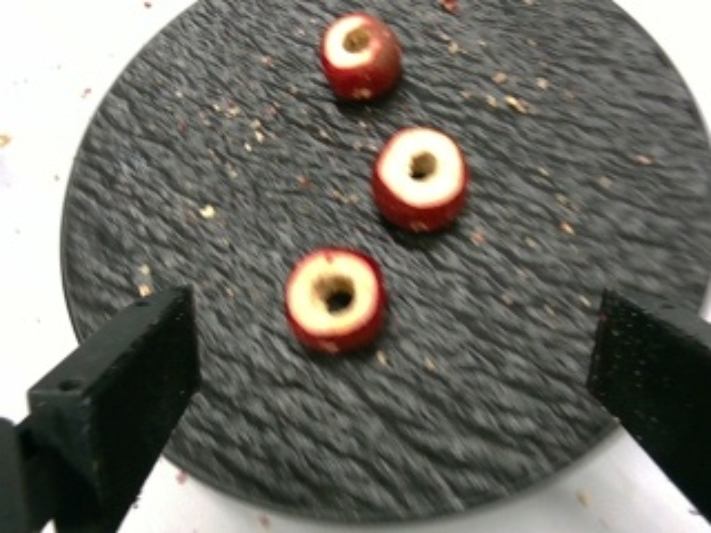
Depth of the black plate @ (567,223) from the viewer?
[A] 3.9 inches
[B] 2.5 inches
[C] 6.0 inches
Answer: C
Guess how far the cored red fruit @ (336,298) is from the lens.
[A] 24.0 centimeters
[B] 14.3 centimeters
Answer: B
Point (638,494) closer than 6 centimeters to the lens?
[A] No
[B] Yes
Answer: A
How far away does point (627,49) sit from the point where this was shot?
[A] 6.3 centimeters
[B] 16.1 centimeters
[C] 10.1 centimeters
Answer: B
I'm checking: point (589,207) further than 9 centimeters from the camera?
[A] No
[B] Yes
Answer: B
